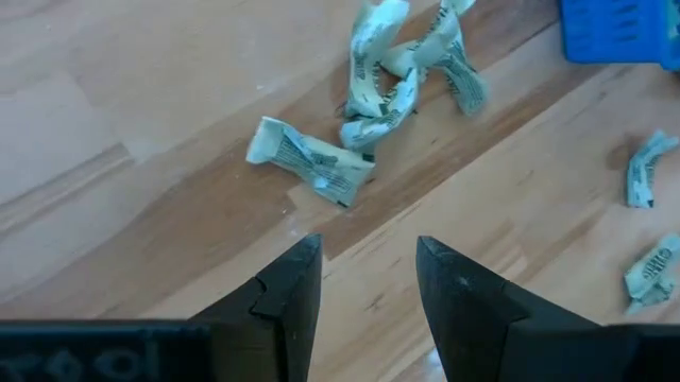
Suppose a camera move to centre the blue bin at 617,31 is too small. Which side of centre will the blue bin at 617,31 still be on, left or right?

Right.

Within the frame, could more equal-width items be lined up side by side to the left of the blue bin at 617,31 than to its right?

Yes.

